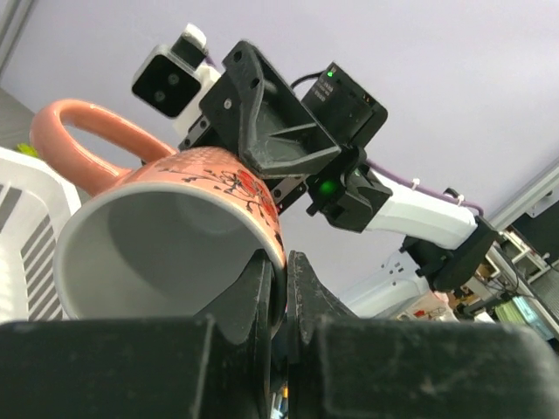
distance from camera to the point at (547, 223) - 98.2 centimeters.
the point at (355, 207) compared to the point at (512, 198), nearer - The point at (355, 207).
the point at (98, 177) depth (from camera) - 13.6 centimeters.
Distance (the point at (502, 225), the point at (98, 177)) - 82.7 centimeters.
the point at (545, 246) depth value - 98.8 centimeters.
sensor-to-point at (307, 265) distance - 12.2 centimeters.
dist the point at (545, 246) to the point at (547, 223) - 6.1 centimeters.
